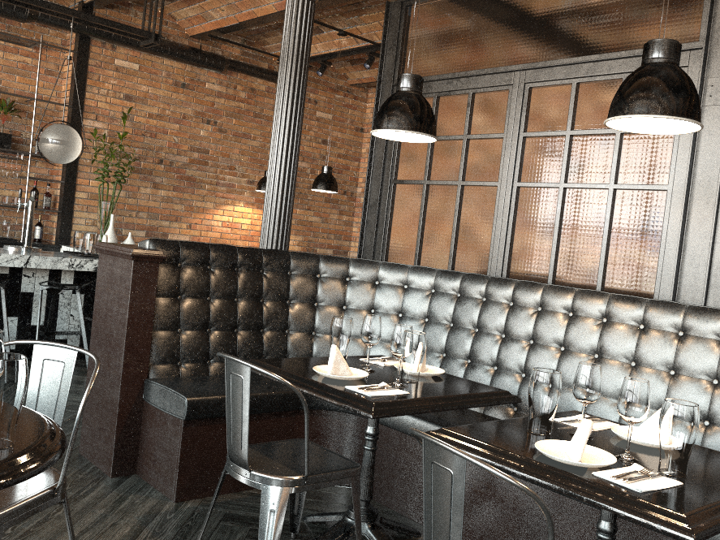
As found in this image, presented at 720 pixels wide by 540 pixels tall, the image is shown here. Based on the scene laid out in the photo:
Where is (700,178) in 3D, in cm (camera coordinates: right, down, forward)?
(169, -45, 356)

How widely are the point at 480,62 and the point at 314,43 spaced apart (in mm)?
4328

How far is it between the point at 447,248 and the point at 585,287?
1047mm

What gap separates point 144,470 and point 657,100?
2.89 metres

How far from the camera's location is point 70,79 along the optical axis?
7822mm

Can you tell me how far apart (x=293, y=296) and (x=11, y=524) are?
2.39 metres

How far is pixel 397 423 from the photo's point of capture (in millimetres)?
3573

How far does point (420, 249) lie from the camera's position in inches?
195

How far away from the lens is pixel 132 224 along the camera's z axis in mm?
8305

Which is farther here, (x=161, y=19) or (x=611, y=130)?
(x=161, y=19)

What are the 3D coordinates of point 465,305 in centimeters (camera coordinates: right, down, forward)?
(59, 20, 401)

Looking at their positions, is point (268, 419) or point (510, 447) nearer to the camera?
point (510, 447)

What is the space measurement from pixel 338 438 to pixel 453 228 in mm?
1627

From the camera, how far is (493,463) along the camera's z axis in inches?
82.5

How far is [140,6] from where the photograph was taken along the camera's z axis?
8.08 meters

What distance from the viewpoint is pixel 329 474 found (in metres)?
2.66

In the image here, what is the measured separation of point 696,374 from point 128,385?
264cm

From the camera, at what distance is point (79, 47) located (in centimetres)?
768

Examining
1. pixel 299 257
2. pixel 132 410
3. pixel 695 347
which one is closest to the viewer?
pixel 695 347

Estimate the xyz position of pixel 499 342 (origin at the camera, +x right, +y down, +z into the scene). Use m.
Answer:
(0.74, 0.38, 3.80)

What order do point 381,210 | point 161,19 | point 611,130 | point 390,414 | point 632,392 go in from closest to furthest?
point 632,392 → point 390,414 → point 611,130 → point 381,210 → point 161,19

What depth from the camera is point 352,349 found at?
4294mm

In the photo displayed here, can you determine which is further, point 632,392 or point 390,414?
point 390,414
